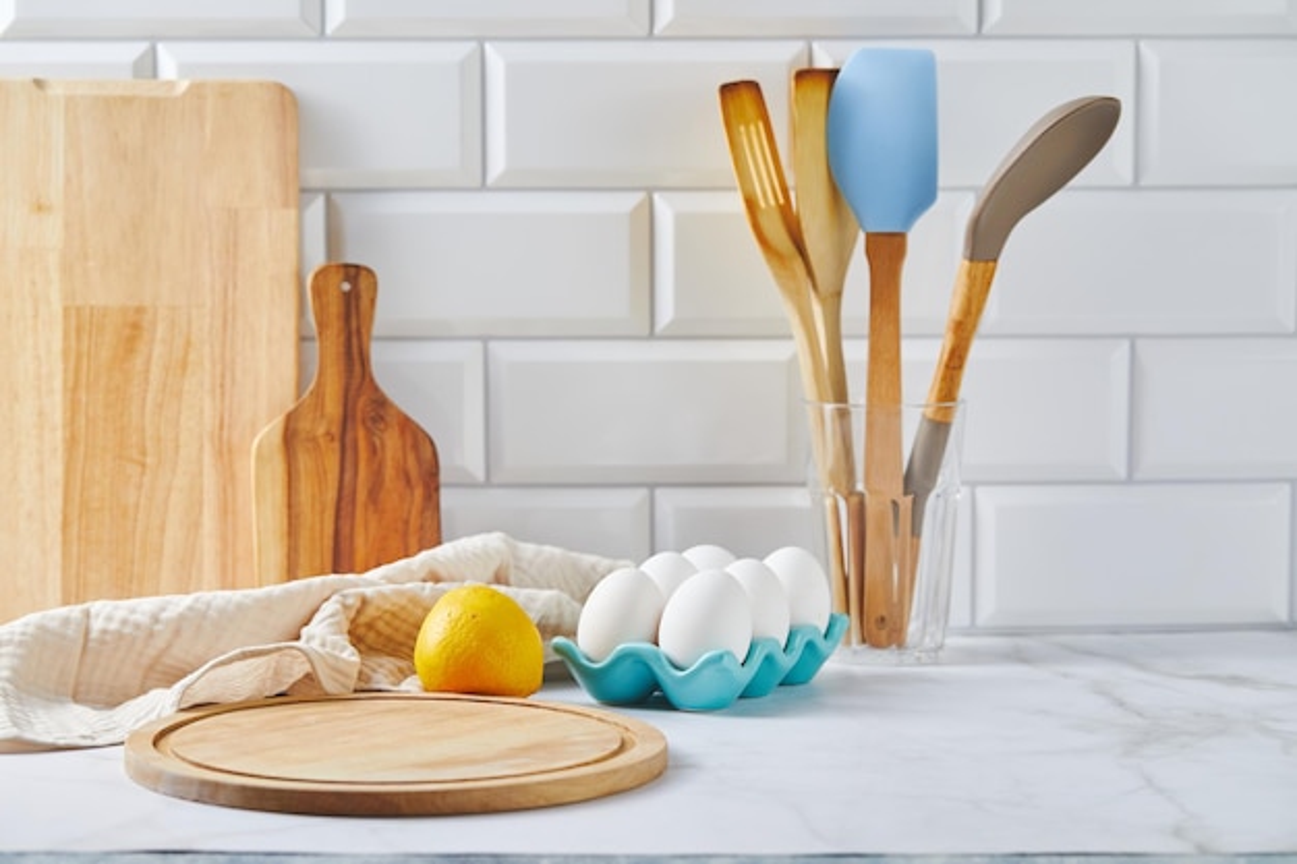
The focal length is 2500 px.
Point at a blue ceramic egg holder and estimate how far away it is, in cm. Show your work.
Position in the image: (705, 672)
Edges: (577, 680), (831, 653)
Span in the image = √((831 − 577)² + (680 − 653)²) = 255 px
True span ≈ 12.0 cm
Depth = focal length × true span ÷ span in the image = 2500 × 12.0 ÷ 255 = 117.6 cm
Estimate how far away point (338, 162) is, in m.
1.395
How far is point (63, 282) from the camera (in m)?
1.366
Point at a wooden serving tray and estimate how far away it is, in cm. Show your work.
Position in the image: (396, 753)
Edges: (127, 757), (666, 753)
Span in the image = √((666 − 127)² + (757 − 753)²) = 539 px
True span ≈ 22.4 cm
Depth = focal length × true span ÷ span in the image = 2500 × 22.4 ÷ 539 = 103.9 cm
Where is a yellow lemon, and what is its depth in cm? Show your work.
Position in the image: (479, 645)
Edges: (419, 632), (543, 659)
Span in the image = √((543 − 419)² + (659 − 632)²) = 127 px
True span ≈ 5.9 cm
Depth = focal length × true span ÷ span in the image = 2500 × 5.9 ÷ 127 = 116.1 cm
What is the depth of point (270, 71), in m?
1.392
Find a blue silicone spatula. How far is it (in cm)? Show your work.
Position in the image: (887, 218)
Edges: (883, 48), (883, 645)
Span in the image = 645 − 48 = 597 px
True span ≈ 31.5 cm
Depth = focal length × true span ÷ span in the image = 2500 × 31.5 ÷ 597 = 131.9 cm
